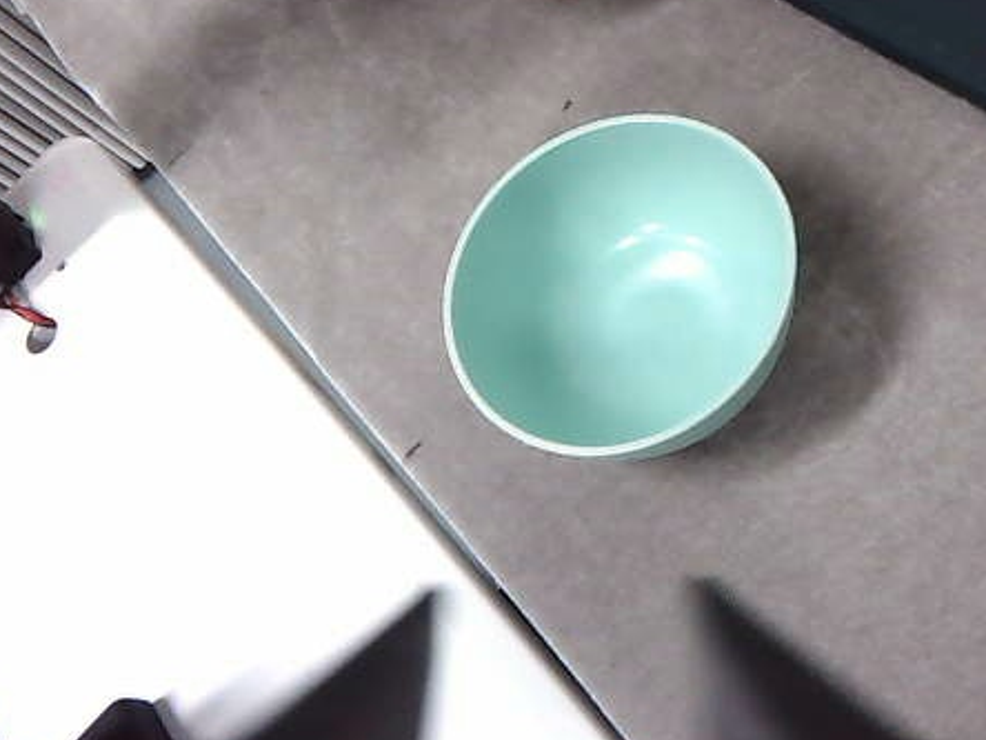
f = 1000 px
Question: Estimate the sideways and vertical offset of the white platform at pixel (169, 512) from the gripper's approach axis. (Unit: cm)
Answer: 16.7 to the left, 13.8 down

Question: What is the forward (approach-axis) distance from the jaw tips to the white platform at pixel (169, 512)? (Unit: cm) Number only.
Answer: 27.3

